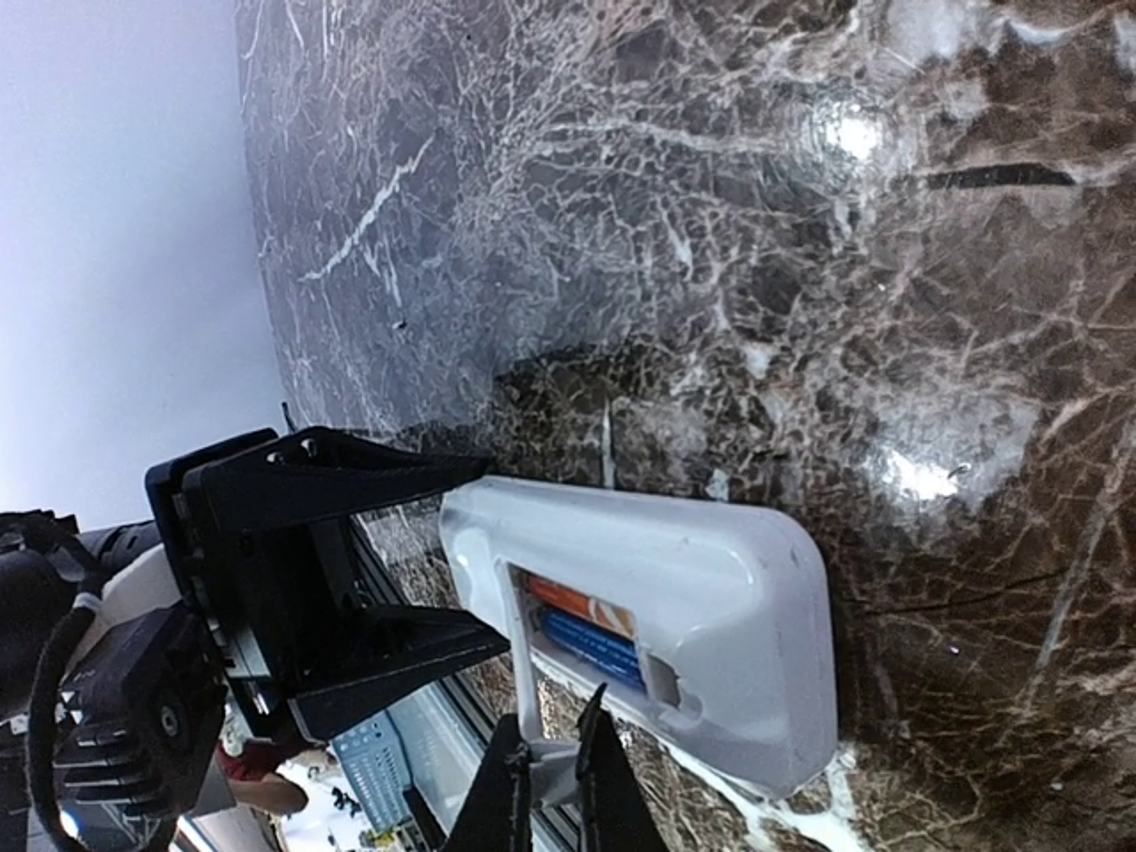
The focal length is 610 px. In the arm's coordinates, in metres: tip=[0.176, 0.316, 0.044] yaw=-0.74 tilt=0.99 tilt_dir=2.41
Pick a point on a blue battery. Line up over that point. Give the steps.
Blue battery: at (609, 652)
Going straight down, the gripper lands at: (553, 735)
Error right in the picture ≈ -0.015 m, after correcting for the viewing angle (in raw pixels, the point is right of the landing spot)
Error up in the picture ≈ -0.006 m, after correcting for the viewing angle (in raw pixels, the point is above the landing spot)
Picture right, in the arm's axes = (cos(yaw), sin(yaw)) = (cos(-0.74), sin(-0.74)) = (0.738, -0.674)
Picture up, in the arm's axes = (-sin(yaw), cos(yaw)) = (0.674, 0.738)
Move = error right * picture right + error up * picture up = -0.015 * (0.738, -0.674) + (-0.006) * (0.674, 0.738) = (-0.015, 0.006) m
Target = tip + move = (0.176, 0.316) + (-0.015, 0.006) = (0.161, 0.322) m
Distance to move = sqrt((-0.015)^2 + 0.006^2) = 0.016 m
Already lined up (within 0.02 m)? 0.016 < 0.02, so yes
